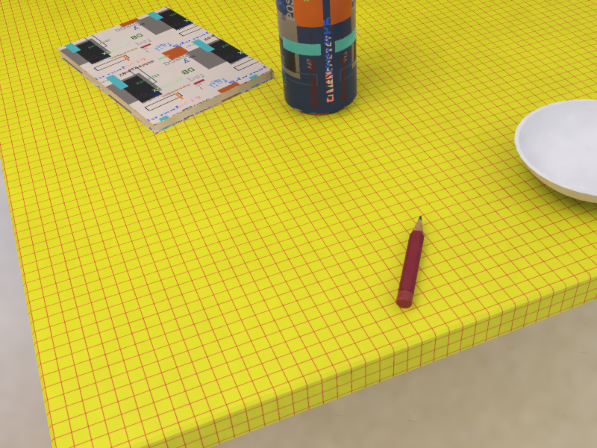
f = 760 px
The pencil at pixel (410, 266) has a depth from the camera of 0.521 meters.
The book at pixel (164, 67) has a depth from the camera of 0.749 meters.
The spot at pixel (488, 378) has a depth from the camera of 1.328 meters.
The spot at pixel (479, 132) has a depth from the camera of 0.651 meters.
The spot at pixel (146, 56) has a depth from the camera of 0.768 meters.
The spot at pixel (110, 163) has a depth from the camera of 0.651 meters.
